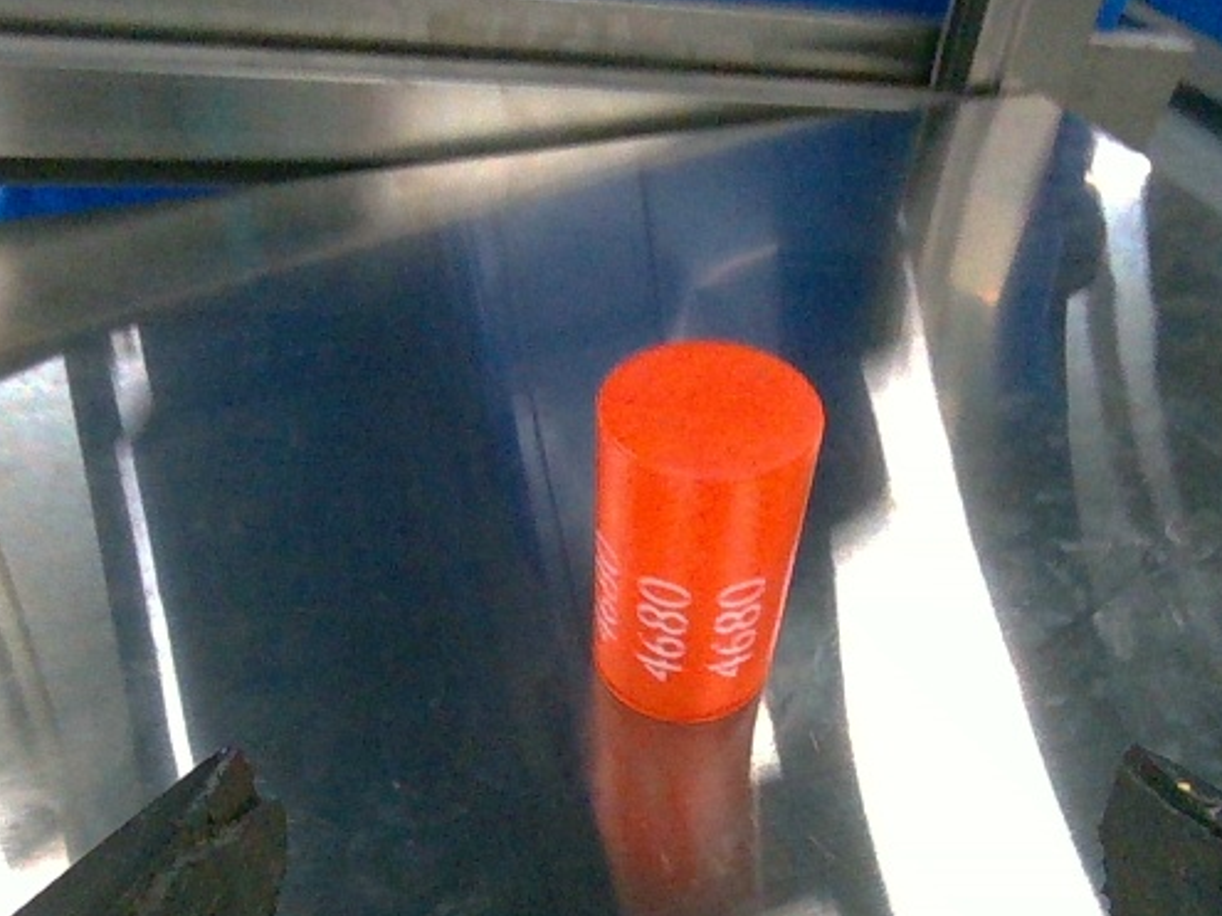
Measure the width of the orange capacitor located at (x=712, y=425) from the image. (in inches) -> 1.8 in
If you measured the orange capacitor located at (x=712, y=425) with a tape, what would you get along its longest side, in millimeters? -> 94 mm
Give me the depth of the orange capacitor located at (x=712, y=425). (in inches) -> 8.3 in
